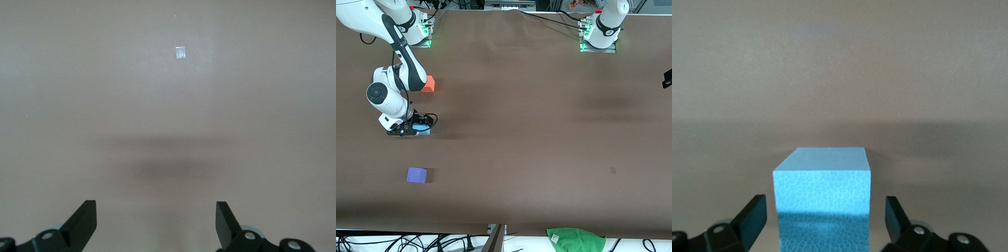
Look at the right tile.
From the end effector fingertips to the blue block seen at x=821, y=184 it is 4.8 centimetres.
